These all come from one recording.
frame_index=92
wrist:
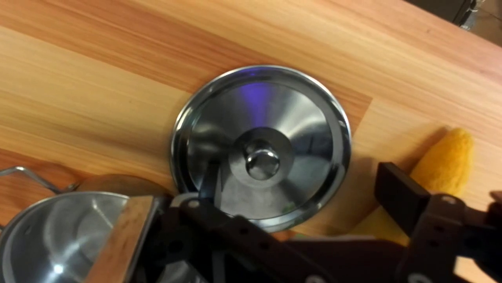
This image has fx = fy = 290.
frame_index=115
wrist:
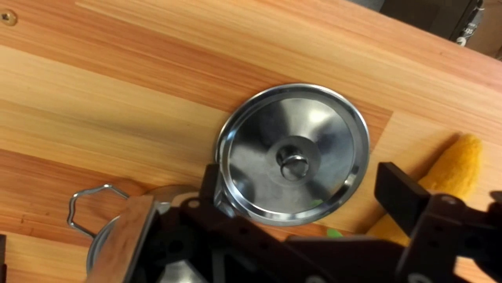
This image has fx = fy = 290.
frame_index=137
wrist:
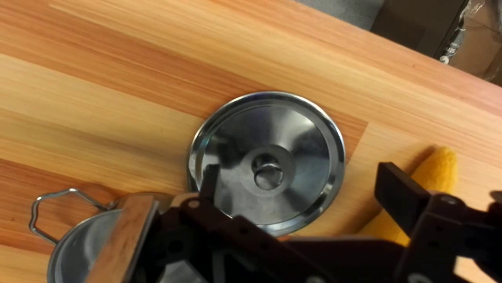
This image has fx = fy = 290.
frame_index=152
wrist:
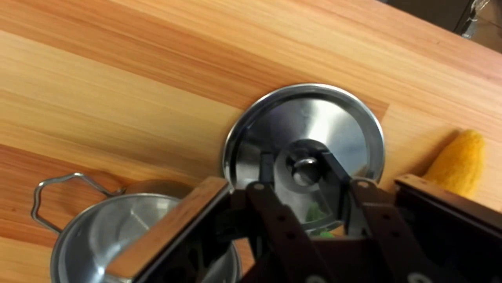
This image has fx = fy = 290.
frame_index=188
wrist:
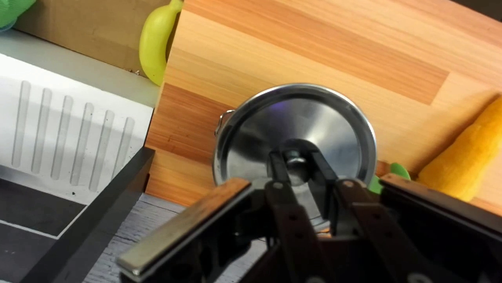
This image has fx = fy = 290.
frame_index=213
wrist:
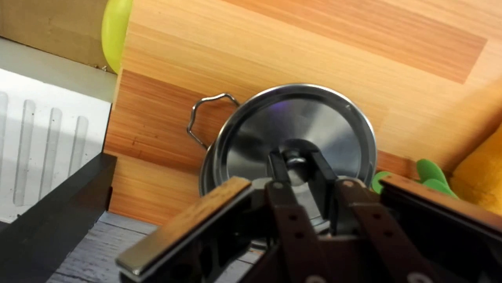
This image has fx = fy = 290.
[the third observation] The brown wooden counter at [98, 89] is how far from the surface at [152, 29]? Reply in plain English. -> About 1.8 inches apart.
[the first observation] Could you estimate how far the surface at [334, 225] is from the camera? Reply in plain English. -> It's about 7.0 inches away.
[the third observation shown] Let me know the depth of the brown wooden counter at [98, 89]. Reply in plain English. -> 6.3 inches.
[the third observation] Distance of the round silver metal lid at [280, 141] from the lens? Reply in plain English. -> Roughly 6.9 inches.
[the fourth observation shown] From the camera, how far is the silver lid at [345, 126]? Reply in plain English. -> The depth is 6.6 inches.
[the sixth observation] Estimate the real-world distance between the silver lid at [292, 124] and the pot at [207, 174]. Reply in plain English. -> About 2.5 inches apart.
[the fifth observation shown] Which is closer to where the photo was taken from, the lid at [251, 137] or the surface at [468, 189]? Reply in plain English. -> It's the lid at [251, 137].
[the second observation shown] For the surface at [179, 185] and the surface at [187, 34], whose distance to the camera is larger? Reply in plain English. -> The surface at [179, 185] is deeper.
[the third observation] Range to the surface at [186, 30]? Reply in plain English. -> Around 6.0 inches.
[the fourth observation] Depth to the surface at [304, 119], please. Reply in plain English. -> It's about 6.4 inches away.
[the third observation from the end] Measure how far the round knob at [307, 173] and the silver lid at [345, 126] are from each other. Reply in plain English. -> Somewhere around 1.4 inches.
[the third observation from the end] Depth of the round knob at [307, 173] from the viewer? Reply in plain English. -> 6.1 inches, roughly.
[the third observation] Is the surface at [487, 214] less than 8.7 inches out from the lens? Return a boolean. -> True
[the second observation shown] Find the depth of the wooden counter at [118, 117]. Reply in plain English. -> Roughly 6.5 inches from the viewpoint.
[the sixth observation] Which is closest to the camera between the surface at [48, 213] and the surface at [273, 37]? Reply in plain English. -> It looks like the surface at [48, 213] is nearer.
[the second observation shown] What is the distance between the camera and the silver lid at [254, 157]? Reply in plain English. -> It's roughly 7.1 inches from the lens.
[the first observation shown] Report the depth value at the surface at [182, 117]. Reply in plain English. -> Around 5.8 inches.
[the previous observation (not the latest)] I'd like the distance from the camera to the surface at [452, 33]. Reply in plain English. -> It's roughly 9.0 inches from the lens.
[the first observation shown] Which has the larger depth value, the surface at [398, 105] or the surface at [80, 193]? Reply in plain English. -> The surface at [398, 105], it's more distant.
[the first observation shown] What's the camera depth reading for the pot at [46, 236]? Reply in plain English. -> It's 6.3 inches away.
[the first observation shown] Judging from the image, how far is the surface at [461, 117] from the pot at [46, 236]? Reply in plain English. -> roughly 9.4 inches
